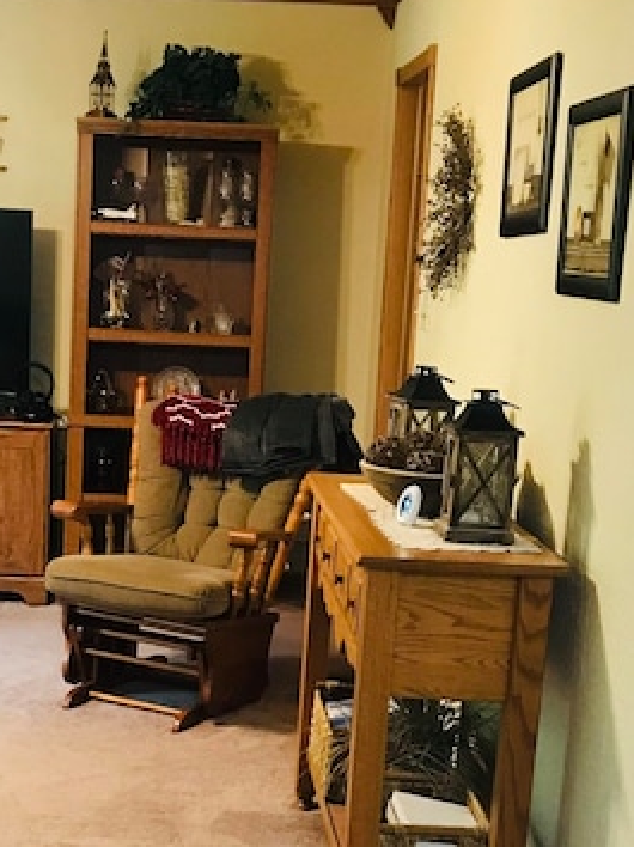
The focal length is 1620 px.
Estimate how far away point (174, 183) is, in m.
6.496
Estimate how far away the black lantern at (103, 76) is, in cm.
641.8
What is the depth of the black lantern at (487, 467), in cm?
322.1
